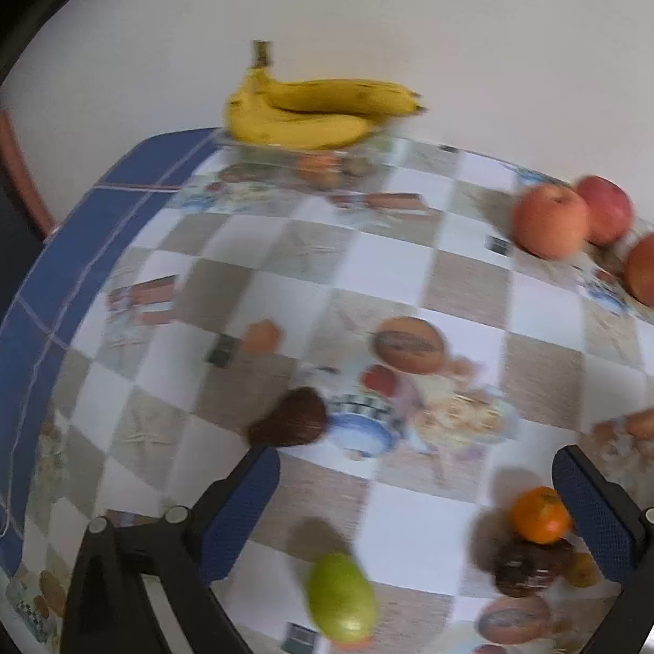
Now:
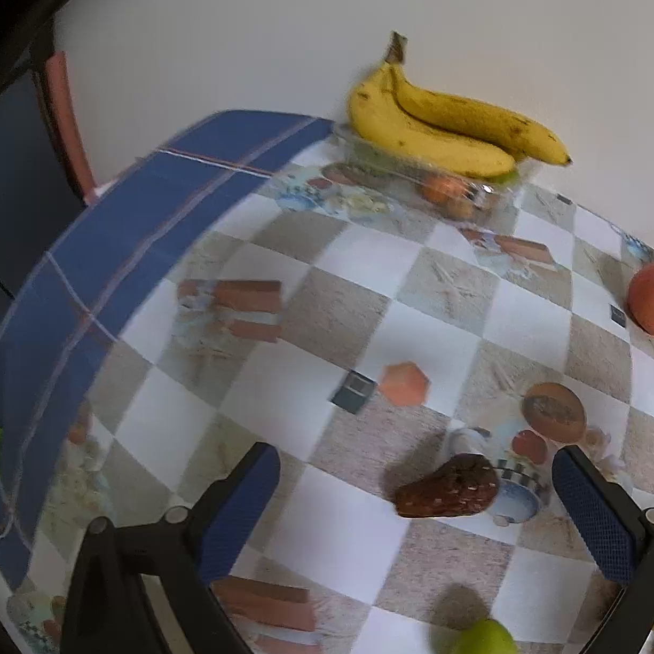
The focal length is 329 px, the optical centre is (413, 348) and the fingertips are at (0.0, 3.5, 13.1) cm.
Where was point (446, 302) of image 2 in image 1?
[303, 262]
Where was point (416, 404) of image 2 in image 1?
[270, 353]
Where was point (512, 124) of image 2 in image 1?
[358, 90]
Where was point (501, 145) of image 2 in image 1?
[356, 112]
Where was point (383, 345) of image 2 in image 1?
[247, 308]
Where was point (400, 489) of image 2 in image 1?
[253, 426]
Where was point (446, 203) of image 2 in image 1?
[314, 177]
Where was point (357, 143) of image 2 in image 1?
[236, 145]
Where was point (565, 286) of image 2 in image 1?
[431, 226]
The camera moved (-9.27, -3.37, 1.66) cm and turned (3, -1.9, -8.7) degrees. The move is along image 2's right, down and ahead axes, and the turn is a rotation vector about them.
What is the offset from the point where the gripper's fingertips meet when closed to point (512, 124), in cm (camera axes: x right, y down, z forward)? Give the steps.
In image 1: (358, 90)
Lens distortion: too large to triangulate
Estimated depth ≈ 22.5 cm
Right of the camera ≈ 8.6 cm
Down from the camera ≈ -19.3 cm
From the fingertips = (right, down, depth) - fingertips = (8.6, -19.3, 22.5) - (0.0, 3.5, 13.1) = (8.6, -22.8, 9.4) cm
Between the fingers? no
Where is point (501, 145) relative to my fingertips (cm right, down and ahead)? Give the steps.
In image 1: (356, 112)
Lens distortion: too large to triangulate
Estimated depth ≈ 24.7 cm
Right of the camera ≈ 8.0 cm
Down from the camera ≈ -18.3 cm
From the fingertips = (right, down, depth) - fingertips = (8.0, -18.3, 24.7) - (0.0, 3.5, 13.1) = (8.0, -21.8, 11.6) cm
Between the fingers? no
